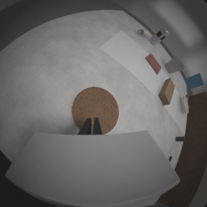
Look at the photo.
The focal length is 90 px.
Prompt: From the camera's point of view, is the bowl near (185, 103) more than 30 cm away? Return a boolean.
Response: True

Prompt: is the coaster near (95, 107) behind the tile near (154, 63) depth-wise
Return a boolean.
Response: False

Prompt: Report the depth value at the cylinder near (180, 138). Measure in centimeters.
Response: 28.3 cm.

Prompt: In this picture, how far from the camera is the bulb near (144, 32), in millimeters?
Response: 344 mm.

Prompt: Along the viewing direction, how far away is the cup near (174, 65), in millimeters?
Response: 336 mm.

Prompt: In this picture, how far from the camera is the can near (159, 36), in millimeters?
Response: 340 mm.

